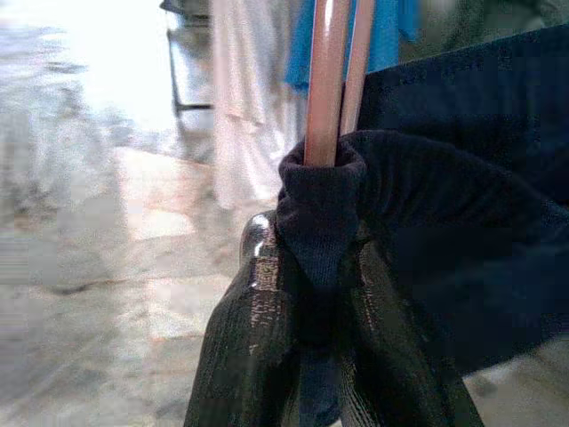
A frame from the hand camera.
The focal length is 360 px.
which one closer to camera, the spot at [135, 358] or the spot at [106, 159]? spot at [135, 358]
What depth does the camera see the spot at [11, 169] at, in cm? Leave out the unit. 106.3
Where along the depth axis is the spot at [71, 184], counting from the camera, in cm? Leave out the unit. 104.6
